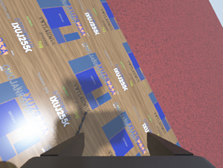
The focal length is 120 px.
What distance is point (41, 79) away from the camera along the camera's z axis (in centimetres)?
30.8

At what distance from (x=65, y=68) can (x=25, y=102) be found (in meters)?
0.122

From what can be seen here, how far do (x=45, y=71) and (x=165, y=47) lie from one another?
210.5cm

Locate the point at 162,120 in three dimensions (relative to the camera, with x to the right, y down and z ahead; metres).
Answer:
(0.184, 0.132, 0.451)

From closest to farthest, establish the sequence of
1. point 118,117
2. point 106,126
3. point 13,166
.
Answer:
1. point 13,166
2. point 106,126
3. point 118,117

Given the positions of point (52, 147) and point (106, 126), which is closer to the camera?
point (52, 147)

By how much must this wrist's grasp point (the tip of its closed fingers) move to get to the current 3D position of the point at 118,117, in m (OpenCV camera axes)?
(0.016, 0.032, 0.225)

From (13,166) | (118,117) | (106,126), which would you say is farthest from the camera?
(118,117)

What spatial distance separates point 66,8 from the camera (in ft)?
1.258

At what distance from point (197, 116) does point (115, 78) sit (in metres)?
2.198

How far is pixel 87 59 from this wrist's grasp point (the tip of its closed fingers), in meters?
0.275

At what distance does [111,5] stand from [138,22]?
47.7cm

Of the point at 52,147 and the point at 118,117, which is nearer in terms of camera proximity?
the point at 52,147

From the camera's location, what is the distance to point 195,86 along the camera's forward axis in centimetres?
218.1

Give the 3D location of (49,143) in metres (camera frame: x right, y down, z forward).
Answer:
(-0.142, 0.137, 0.287)

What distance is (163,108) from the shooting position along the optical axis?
1732mm

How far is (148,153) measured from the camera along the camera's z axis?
1.296ft

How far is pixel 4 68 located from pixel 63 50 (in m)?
0.142

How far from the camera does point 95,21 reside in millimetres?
420

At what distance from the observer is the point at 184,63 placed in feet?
7.206

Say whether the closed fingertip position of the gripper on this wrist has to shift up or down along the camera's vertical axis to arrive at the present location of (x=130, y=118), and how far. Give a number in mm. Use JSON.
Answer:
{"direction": "down", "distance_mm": 42}

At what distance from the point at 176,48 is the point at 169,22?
19.55 inches

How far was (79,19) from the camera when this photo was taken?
394 millimetres

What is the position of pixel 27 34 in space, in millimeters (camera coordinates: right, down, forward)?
(-215, -125, 318)

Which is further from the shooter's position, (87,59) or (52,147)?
(87,59)

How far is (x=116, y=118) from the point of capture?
14.72 inches
